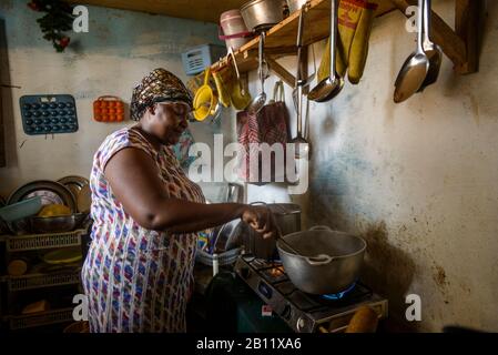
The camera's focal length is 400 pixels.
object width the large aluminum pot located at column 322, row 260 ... 0.3 m
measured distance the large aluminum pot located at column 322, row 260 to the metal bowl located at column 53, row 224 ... 1.6 m
